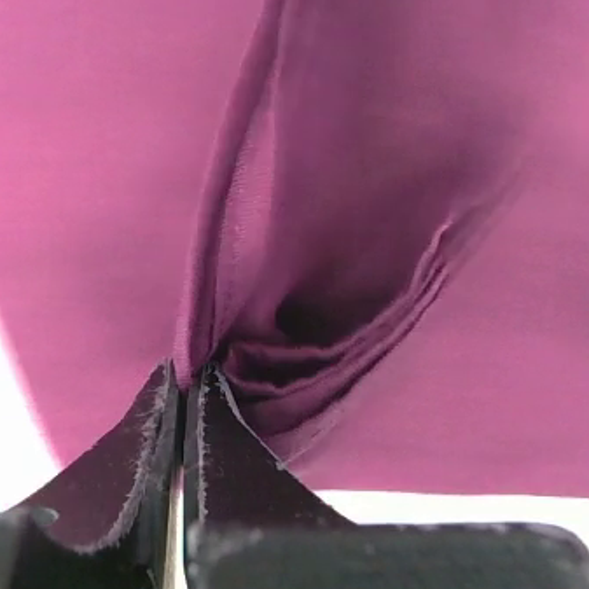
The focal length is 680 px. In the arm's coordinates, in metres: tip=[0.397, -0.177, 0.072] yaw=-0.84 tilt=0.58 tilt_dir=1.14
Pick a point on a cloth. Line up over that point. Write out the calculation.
Cloth: pixel (236, 359)
Where the gripper would land: (215, 333)
Error right in the image ≈ 0.007 m
Error up in the image ≈ -0.005 m
Image right, in the arm's axes = (cos(yaw), sin(yaw)) = (cos(-0.84), sin(-0.84)) = (0.667, -0.745)
Image up, in the arm's axes = (-sin(yaw), cos(yaw)) = (0.745, 0.667)
Move = error right × image right + error up × image up = 0.007 × (0.667, -0.745) + (-0.005) × (0.745, 0.667) = (0.001, -0.009) m
Target = tip + move = (0.397, -0.177) + (0.001, -0.009) = (0.398, -0.186) m
Distance to move = √(0.001² + (-0.009)²) = 0.009 m
Lined up to begin with (within 0.02 m)? 0.009 < 0.02, so yes
